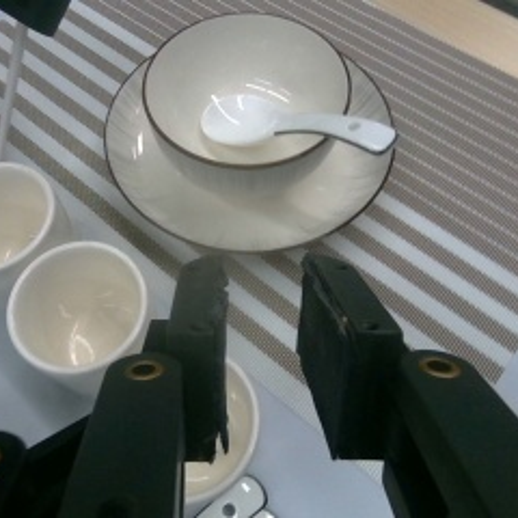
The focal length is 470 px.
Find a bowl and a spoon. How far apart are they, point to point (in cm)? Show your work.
Bowl: pixel (255, 55), depth ≈ 29.6 cm
Spoon: pixel (244, 119), depth ≈ 29.1 cm
Offset in the image plane ≈ 4.3 cm
Depth offset = 29.6 − 29.1 = 0.5 cm
Straight-line distance = √(offset in the image plane² + depth offset²) = √(4.3² + 0.5²) = 4.3 cm
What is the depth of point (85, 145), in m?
0.332
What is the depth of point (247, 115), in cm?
29.3
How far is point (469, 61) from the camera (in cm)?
36.2
